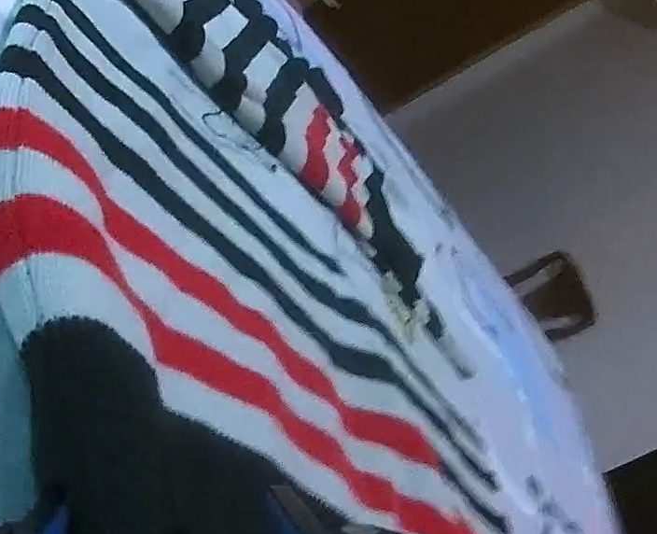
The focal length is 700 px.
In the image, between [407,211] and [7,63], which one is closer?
[7,63]

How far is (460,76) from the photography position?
3775 millimetres

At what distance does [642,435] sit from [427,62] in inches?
89.65

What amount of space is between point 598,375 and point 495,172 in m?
1.228

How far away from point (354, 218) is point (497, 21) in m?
3.476

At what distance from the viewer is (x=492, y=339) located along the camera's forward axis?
2.850 feet

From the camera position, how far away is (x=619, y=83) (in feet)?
10.471

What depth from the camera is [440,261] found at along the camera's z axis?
0.784 metres

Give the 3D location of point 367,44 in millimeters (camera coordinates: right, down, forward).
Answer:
(236, -1166, 3538)

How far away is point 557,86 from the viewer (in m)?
3.402

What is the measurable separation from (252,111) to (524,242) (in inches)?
110.05

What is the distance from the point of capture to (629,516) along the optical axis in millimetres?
1989

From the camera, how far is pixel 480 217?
10.621 feet

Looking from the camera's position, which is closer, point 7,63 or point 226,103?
point 7,63

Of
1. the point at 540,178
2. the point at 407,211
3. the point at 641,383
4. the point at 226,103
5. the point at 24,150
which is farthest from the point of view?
the point at 540,178

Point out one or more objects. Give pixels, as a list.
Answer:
- striped knit sweater (196, 222)

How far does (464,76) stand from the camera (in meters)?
3.765

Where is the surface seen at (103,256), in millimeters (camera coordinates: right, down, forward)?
(-56, -3, 168)
